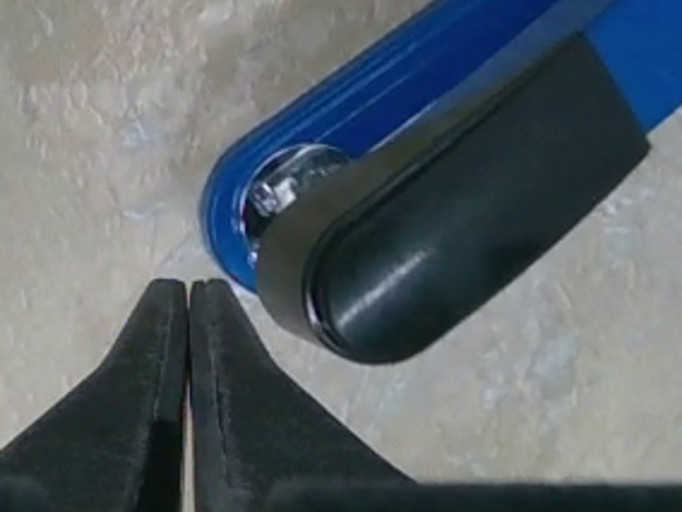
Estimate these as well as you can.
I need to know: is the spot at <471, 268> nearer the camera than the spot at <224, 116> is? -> yep
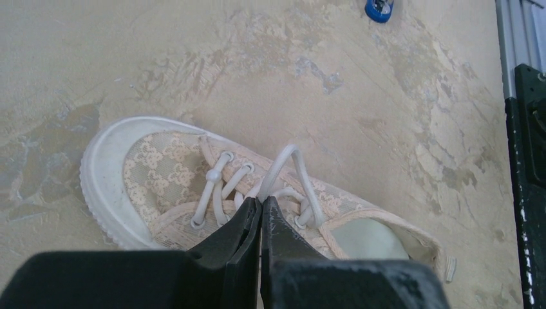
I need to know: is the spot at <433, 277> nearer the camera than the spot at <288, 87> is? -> yep
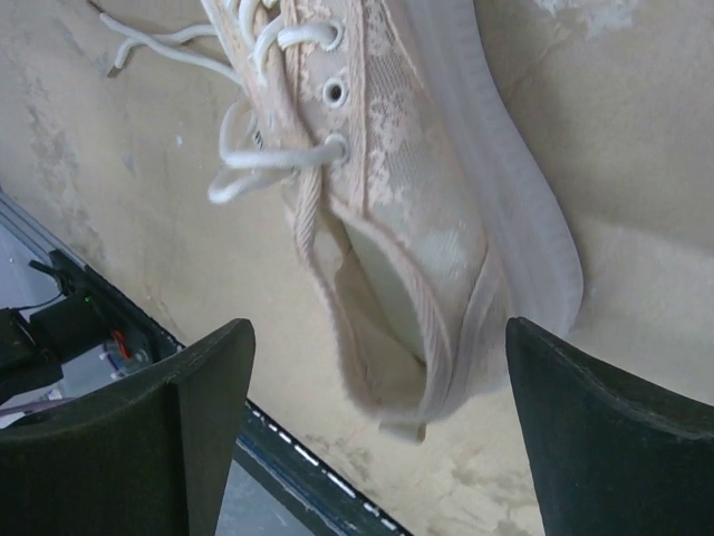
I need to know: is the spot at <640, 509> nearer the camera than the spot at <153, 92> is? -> yep
